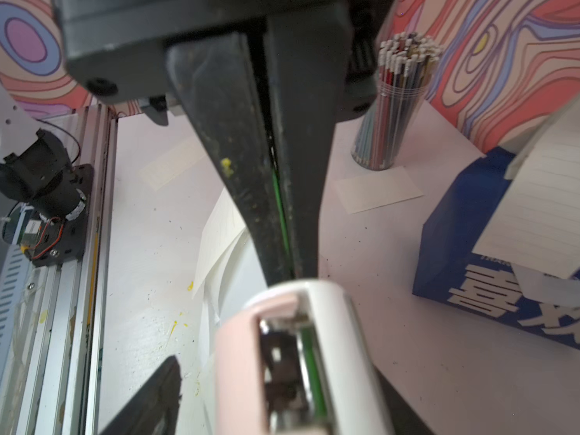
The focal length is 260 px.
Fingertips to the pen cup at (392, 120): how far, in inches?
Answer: That's about 16.8 inches.
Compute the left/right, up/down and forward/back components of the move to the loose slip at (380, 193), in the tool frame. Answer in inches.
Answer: It's 7.7 inches to the right, 3.2 inches down and 14.7 inches forward in the gripper's frame.
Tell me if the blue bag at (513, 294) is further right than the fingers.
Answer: Yes.
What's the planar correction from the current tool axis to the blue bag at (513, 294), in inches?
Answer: The in-plane displacement from the gripper axis to the blue bag at (513, 294) amounts to 10.6 inches to the right and 4.3 inches down.
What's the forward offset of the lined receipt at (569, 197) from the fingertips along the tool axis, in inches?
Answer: 5.0 inches forward.
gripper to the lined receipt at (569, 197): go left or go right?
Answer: That's right.
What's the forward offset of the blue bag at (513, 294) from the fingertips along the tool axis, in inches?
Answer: Looks like 6.4 inches.
